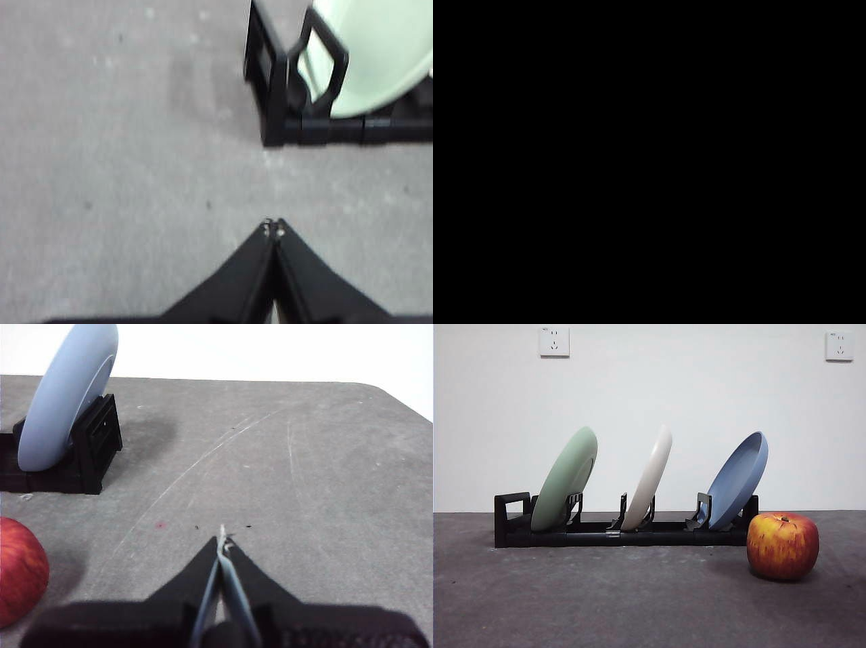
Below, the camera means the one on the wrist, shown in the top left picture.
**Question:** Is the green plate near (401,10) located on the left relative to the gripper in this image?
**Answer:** No.

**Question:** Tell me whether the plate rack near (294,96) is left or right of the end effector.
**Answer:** Right.

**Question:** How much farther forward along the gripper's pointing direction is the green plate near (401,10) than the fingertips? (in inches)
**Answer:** 10 inches.

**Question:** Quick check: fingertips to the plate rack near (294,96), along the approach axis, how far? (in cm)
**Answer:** 24 centimeters.

